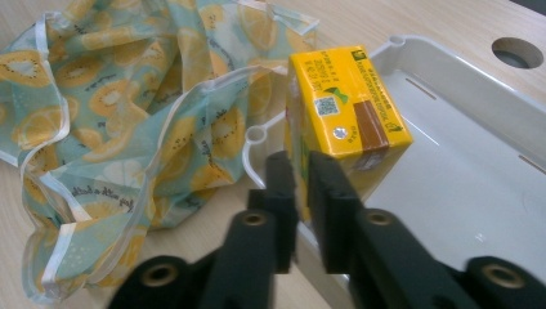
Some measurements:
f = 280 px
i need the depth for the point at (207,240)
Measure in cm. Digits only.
21.2
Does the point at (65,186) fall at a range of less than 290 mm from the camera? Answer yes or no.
yes
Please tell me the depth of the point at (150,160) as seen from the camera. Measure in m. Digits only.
0.176
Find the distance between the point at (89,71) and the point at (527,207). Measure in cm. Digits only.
42.8
